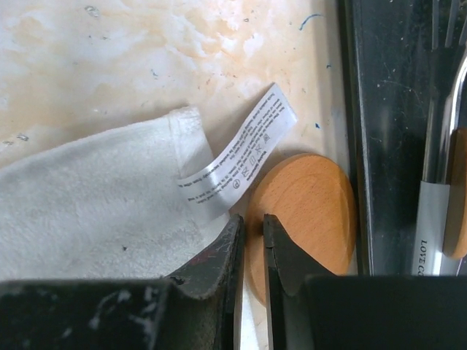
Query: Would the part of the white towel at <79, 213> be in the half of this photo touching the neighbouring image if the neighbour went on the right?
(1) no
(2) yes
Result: (1)
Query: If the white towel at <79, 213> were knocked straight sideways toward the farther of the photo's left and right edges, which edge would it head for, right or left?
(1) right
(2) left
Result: (1)
